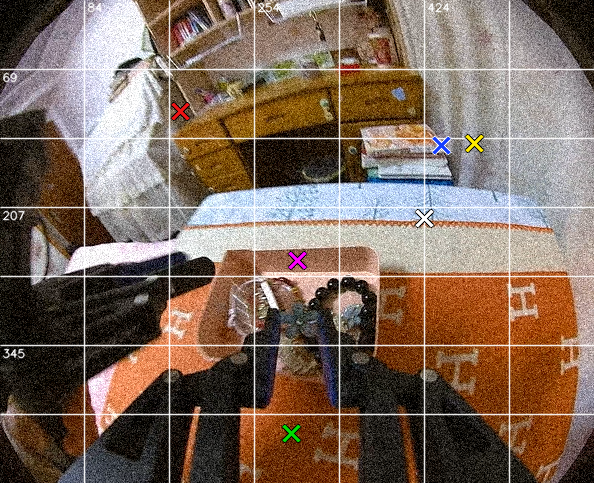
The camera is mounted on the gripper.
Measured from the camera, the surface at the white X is 263 mm away.
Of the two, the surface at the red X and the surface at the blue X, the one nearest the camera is the surface at the blue X.
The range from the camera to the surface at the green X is 166 mm.
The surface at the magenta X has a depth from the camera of 255 mm.
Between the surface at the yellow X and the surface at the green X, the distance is 668 mm.
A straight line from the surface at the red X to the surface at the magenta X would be 1364 mm long.
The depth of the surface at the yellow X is 384 mm.
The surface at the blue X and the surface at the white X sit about 432 mm from each other.
